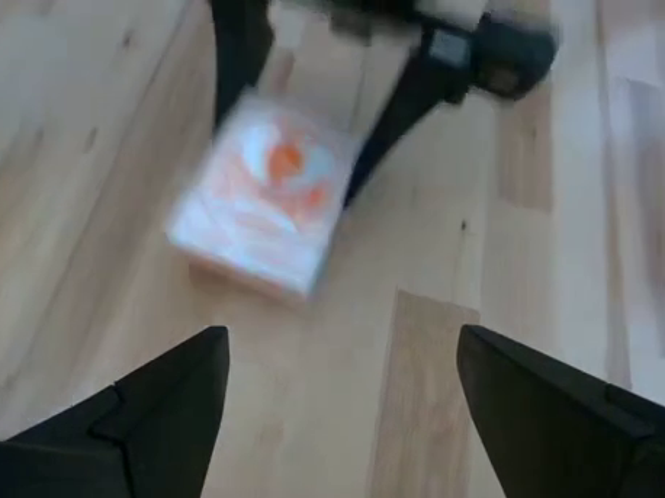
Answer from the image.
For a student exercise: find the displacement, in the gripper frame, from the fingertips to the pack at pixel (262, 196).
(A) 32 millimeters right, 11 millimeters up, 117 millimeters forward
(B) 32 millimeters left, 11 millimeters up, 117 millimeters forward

(B)

